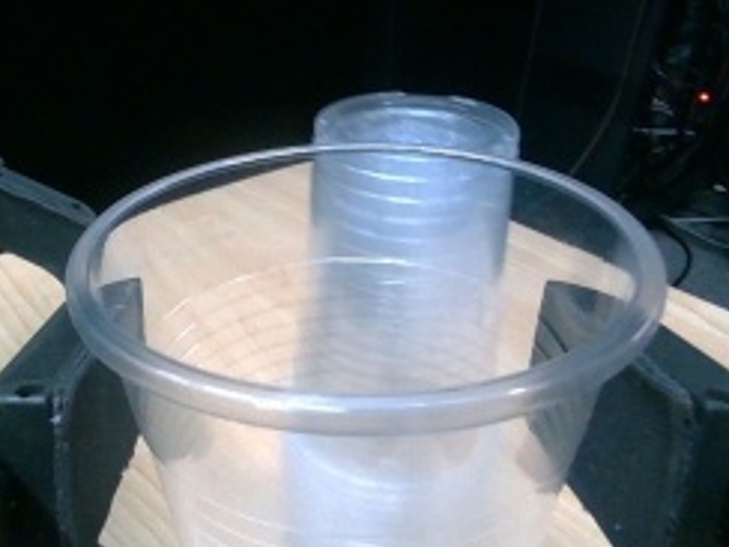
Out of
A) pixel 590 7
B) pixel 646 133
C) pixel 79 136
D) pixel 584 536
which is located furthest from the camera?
pixel 646 133

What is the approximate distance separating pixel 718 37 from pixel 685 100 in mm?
201

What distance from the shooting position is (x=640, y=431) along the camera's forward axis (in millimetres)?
78

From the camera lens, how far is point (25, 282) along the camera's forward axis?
1.379ft

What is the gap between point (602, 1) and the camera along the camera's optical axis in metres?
1.284

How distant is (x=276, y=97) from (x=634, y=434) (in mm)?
1255

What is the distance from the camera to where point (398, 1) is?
4.515 ft

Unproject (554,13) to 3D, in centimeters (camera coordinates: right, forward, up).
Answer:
(35.7, 132.8, 49.9)

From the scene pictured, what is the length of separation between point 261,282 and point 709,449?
0.068 meters

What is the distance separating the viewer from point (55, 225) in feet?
0.610

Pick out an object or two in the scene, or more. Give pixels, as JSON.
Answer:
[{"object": "single clear plastic cup", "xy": [360, 434]}]

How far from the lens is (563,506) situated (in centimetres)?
29.8

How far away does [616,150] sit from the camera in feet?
4.654

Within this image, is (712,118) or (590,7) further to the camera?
(712,118)

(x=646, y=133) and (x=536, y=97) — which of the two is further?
(x=646, y=133)

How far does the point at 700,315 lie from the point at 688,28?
1646mm

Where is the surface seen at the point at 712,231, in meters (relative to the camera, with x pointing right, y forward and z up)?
(0.904, 1.852, 0.107)

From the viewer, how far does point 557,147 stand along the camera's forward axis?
4.666 ft
